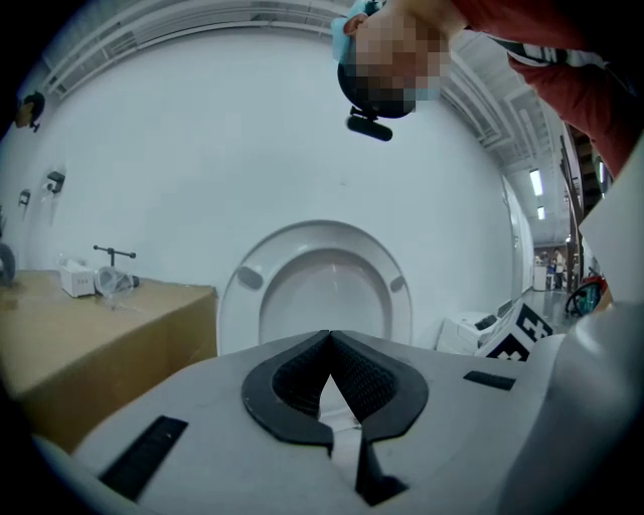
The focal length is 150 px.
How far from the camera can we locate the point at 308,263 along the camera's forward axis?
0.263 m

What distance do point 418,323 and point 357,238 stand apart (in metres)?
0.585

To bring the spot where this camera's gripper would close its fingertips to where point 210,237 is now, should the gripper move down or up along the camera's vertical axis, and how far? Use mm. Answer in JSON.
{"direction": "up", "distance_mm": 114}

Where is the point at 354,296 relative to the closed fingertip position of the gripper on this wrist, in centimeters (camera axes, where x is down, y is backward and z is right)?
(2.2, -17.8, 5.0)

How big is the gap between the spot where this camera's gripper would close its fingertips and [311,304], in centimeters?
16.1

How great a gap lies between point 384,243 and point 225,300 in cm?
55.2

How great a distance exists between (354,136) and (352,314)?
713 mm

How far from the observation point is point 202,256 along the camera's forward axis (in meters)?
0.388

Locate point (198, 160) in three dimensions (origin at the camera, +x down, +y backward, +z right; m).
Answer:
(-0.339, -0.382, -0.439)

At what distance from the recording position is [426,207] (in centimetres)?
66.3

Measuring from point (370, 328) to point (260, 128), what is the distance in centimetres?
74.0

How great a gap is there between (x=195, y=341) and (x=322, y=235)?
1.219 ft

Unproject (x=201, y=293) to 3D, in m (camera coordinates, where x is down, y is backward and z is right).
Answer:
(0.093, -0.327, -0.321)

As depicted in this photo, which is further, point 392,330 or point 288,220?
point 288,220

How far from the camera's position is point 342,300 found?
0.282 metres

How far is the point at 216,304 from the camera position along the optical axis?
394 mm

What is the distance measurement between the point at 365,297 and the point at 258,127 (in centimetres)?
68.5

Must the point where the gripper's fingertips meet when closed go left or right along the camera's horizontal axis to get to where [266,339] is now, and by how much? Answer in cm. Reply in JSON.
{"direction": "left", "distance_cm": 10.4}

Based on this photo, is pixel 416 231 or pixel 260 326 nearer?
pixel 260 326

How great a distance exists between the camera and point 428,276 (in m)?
0.636

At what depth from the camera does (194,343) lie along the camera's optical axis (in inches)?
9.96

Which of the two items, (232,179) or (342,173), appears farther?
(342,173)

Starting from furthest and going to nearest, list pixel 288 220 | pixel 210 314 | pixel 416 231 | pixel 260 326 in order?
pixel 416 231 → pixel 288 220 → pixel 210 314 → pixel 260 326

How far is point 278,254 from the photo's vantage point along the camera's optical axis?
0.240 meters

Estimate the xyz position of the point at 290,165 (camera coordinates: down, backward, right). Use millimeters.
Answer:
(-325, -480, -122)

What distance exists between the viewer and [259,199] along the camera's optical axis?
0.447 metres

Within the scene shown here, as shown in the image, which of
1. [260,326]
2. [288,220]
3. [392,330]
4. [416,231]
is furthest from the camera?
[416,231]
